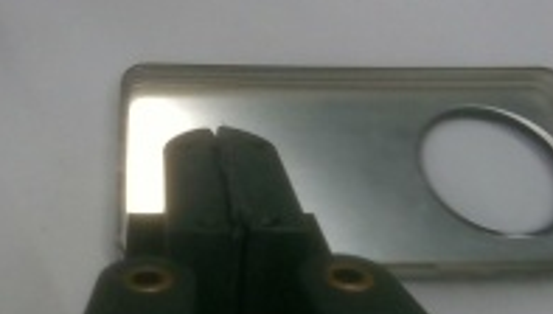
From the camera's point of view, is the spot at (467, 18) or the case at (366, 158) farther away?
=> the spot at (467, 18)
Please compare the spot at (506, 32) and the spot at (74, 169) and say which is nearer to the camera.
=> the spot at (74, 169)
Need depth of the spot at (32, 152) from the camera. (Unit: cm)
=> 19.2 cm
